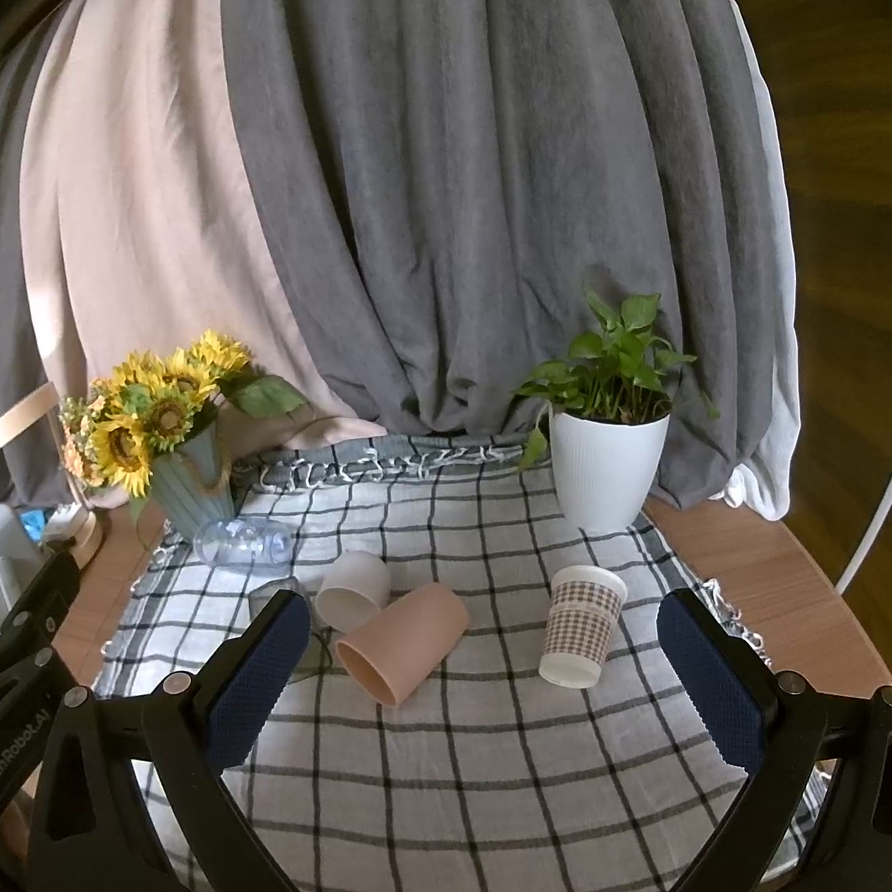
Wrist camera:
1. In this photo, which edge of the patterned paper cup located at <589, 595> faces toward the pink cup located at <394, 648>: left or right?
Left
2. After a 180-degree roll of the camera about its lens axis, is the white cup located at <353, 595> pictured to the right or left of the patterned paper cup located at <589, 595>?
Right
